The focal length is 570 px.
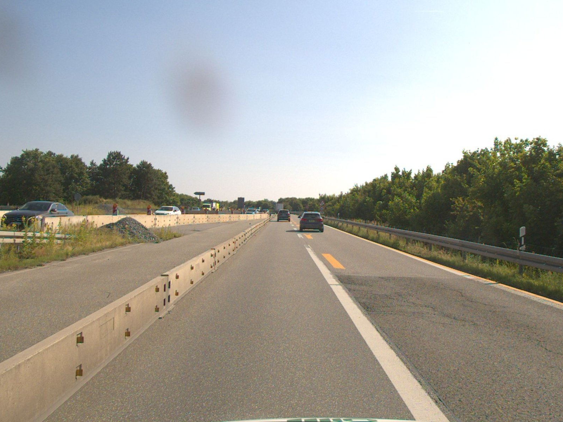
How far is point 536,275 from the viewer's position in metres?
13.4

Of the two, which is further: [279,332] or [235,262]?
[235,262]

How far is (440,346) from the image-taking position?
21.4 ft

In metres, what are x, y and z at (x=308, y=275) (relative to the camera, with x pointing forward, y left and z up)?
(13.29, -0.62, -1.44)

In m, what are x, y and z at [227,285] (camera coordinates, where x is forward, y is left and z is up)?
(11.47, 1.09, -1.42)

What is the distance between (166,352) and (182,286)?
12.1ft

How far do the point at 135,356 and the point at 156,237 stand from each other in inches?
844

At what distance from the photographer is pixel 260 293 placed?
1036cm

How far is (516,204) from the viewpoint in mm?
26733

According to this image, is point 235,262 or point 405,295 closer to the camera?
point 405,295

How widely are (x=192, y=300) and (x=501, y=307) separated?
5226mm

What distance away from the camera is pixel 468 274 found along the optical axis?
14.7m

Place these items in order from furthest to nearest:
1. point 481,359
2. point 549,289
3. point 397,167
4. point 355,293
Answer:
1. point 397,167
2. point 549,289
3. point 355,293
4. point 481,359

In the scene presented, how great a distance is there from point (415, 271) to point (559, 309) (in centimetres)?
589

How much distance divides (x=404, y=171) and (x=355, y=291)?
176 ft

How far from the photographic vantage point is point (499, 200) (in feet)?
88.1

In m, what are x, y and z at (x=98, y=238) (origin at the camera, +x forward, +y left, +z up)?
(22.13, 7.03, -1.00)

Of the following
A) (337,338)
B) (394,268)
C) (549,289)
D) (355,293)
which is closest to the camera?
(337,338)

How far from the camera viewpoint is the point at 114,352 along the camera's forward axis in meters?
5.79

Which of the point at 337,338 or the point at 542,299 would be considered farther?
the point at 542,299

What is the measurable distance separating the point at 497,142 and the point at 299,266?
56.6ft

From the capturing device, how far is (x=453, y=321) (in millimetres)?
8032

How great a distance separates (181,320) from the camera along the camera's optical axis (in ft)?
25.7
